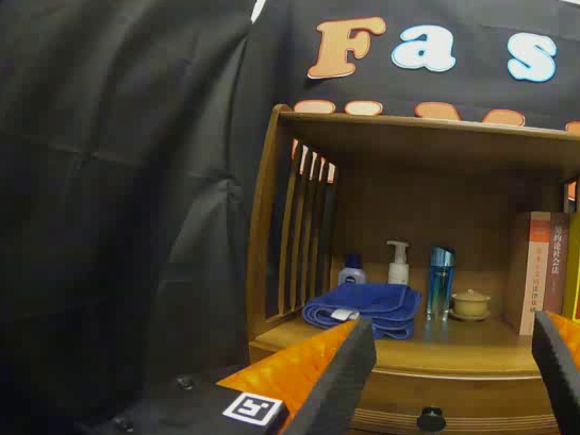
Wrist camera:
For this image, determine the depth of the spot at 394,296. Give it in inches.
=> 24.7in
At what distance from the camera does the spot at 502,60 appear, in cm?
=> 104.3cm
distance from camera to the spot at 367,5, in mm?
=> 1320mm
